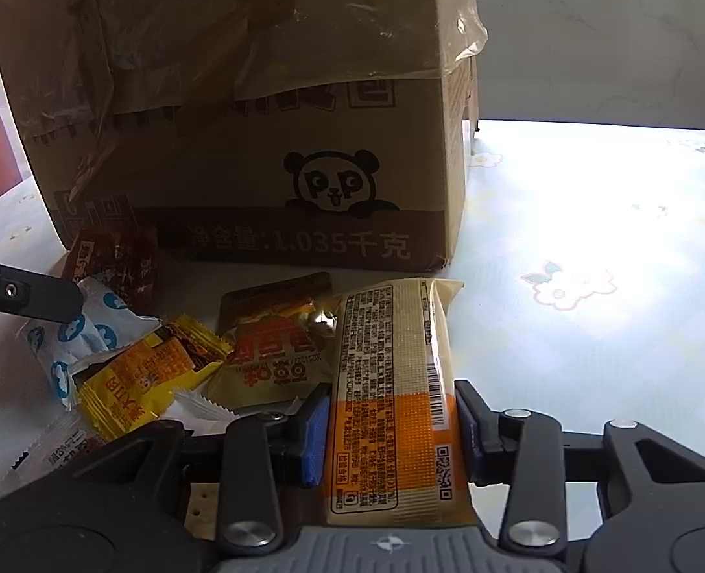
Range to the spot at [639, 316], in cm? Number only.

19

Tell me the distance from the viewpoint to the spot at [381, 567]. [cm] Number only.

5

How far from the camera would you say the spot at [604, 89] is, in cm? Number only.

131

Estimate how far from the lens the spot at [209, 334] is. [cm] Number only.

21

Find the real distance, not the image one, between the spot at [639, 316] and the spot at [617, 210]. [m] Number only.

0.10

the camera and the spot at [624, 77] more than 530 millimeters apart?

yes

